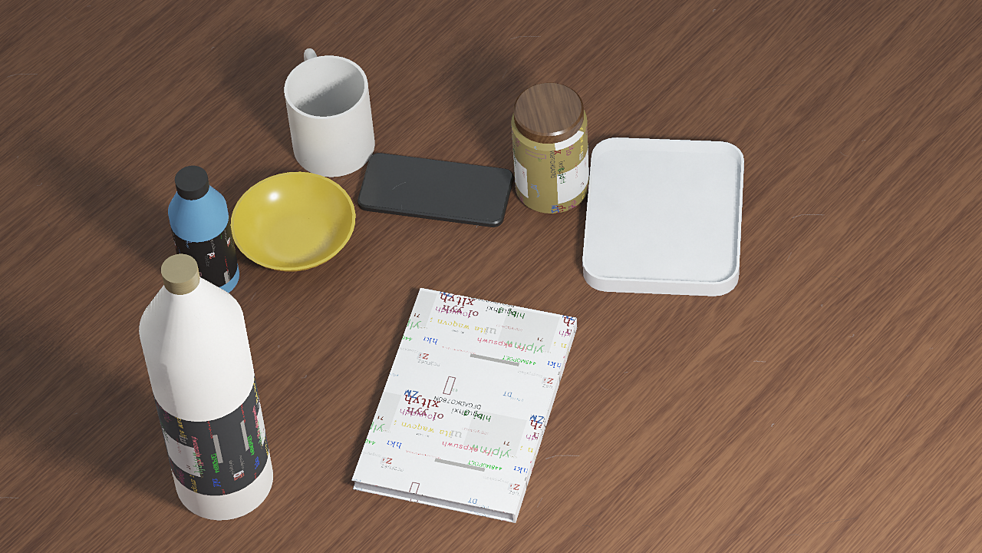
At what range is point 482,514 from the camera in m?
2.607

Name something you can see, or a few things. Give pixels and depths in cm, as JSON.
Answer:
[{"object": "tray", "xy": [664, 216], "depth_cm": 279.7}, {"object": "bowl", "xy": [293, 221], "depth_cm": 281.3}]

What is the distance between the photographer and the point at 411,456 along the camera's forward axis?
263.1 centimetres

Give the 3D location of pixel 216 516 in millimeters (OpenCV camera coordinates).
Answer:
(-243, 213, 2612)

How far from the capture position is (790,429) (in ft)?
8.686

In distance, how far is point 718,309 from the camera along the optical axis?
2732 mm

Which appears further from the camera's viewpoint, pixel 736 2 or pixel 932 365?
pixel 736 2

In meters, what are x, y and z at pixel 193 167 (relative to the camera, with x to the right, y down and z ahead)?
(-0.270, -0.099, 2.674)

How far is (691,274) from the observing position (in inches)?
108.43

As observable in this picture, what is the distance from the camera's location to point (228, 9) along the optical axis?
2.988 m

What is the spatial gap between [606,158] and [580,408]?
0.291 m

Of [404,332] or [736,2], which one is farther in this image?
[736,2]

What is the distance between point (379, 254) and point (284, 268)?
9.7cm

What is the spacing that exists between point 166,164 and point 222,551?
1.476 feet

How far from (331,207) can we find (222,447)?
0.362m

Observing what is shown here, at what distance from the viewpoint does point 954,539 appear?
8.432ft

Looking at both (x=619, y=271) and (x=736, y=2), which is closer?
(x=619, y=271)

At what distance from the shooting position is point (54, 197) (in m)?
2.850
